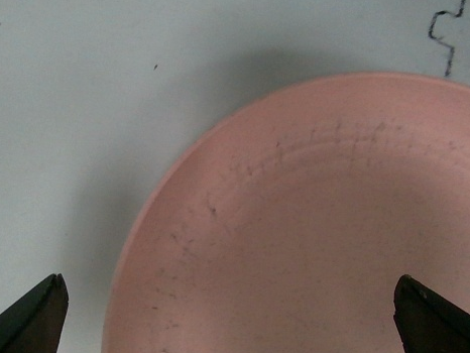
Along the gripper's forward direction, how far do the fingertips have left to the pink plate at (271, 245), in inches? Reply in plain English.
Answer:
That'd be 2.6 inches.
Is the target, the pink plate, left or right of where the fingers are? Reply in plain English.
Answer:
I'd say right.
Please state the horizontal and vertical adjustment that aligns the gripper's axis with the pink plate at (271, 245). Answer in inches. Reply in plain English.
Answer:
Move the gripper 1.2 inches right and 1.6 inches down.
